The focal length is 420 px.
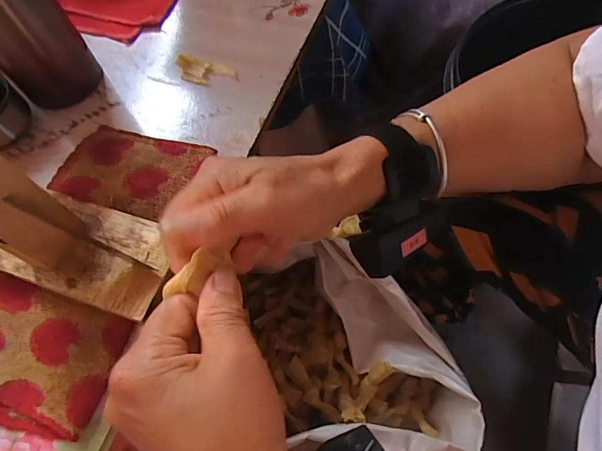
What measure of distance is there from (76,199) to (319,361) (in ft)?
0.932

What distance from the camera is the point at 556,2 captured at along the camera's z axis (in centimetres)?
57.1

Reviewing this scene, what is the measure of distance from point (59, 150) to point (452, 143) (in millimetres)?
329

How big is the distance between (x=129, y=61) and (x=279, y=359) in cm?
35.3

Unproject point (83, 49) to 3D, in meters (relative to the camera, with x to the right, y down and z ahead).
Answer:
(-0.203, -0.164, 0.390)

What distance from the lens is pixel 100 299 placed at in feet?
0.952

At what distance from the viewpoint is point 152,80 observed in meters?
0.404

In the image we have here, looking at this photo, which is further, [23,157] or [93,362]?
[23,157]

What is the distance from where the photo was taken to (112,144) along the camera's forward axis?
1.211 ft

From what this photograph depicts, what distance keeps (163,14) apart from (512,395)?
71.9 centimetres

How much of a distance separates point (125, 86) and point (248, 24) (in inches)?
5.48

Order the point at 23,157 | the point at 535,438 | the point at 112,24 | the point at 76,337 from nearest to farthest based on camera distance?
the point at 76,337
the point at 23,157
the point at 112,24
the point at 535,438

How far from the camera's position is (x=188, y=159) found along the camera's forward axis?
13.95 inches

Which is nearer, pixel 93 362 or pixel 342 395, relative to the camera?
pixel 93 362

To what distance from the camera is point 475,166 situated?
281mm

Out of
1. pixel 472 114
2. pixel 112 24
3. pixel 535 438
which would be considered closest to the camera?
pixel 472 114

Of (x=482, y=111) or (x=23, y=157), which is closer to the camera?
(x=482, y=111)

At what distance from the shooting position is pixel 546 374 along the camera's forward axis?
2.170 ft

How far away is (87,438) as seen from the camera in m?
0.276

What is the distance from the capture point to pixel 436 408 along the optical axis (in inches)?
18.95

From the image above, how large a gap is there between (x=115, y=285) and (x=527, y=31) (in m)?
0.615

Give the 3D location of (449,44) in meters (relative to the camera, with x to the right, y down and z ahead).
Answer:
(0.243, -0.296, 0.684)

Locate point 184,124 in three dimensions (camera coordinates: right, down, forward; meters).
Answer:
(-0.105, -0.091, 0.379)
